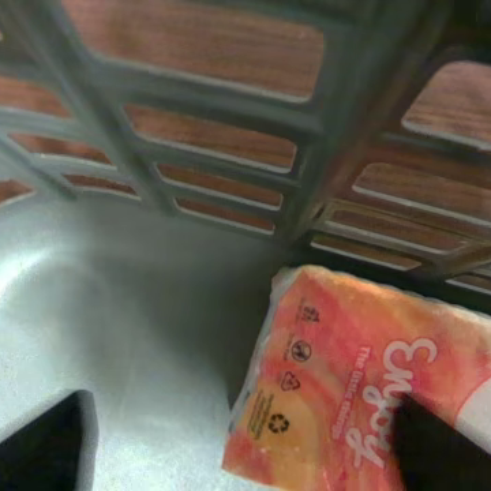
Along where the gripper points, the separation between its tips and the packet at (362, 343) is 0.5 inches.
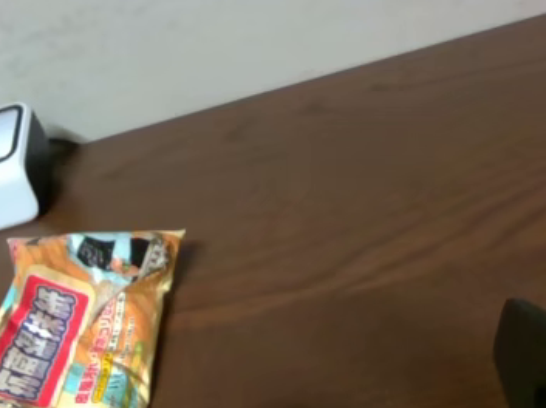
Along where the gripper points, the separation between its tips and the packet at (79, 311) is 6.9 inches.
